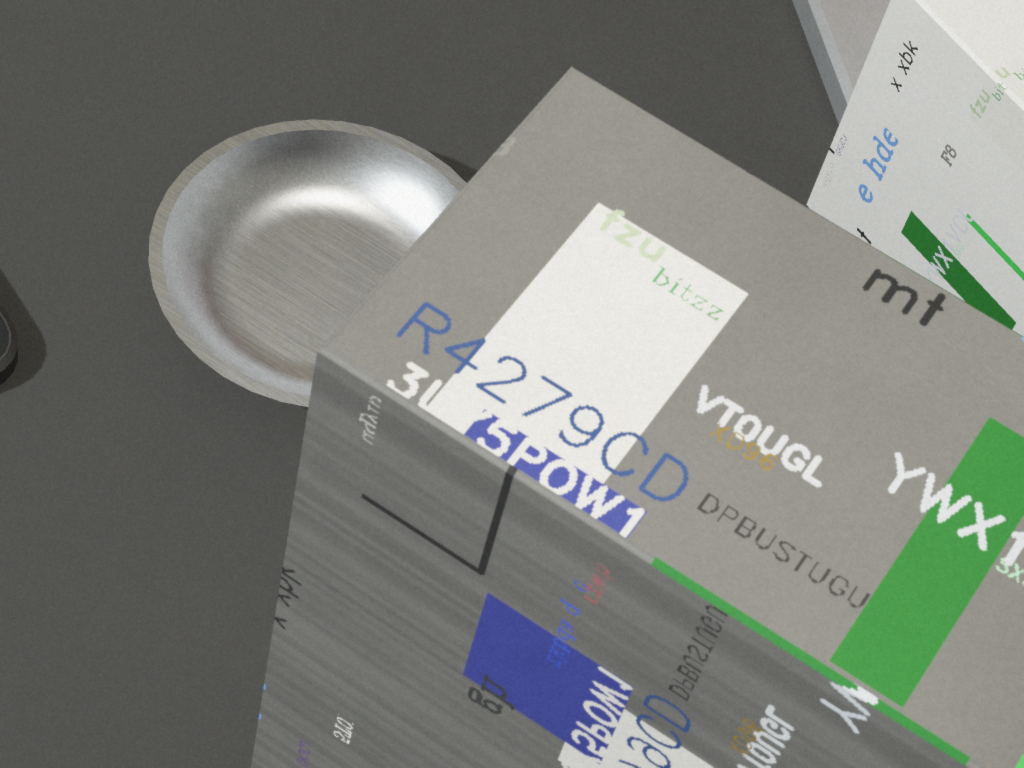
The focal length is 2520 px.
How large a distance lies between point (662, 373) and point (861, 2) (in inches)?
13.66

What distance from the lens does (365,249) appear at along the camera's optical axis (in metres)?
0.580

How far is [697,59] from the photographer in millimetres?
634

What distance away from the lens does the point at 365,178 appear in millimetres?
586

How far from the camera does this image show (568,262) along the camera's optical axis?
1.042 feet

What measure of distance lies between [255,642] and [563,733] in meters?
0.198

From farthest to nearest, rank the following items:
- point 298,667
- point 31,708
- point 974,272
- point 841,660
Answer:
point 974,272 > point 31,708 > point 298,667 > point 841,660

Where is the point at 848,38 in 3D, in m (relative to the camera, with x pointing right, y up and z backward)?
(0.084, 0.086, -0.629)

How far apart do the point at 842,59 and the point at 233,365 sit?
0.588ft

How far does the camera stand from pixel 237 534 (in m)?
0.539

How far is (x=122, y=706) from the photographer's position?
513 mm

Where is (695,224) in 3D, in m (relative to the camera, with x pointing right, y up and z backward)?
(0.024, 0.021, -0.324)

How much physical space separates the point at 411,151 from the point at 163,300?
0.072 m

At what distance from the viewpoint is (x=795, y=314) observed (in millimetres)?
319

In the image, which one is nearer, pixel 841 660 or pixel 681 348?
pixel 841 660

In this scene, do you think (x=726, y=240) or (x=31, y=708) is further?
(x=31, y=708)

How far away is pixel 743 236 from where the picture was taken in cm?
32.4

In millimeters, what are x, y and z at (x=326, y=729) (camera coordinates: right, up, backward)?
(-28, -52, -378)

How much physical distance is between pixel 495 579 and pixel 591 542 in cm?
2.3

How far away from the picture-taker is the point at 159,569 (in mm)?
531

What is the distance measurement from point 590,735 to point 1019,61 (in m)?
0.246

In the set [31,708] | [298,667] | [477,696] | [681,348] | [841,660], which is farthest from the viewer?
[31,708]
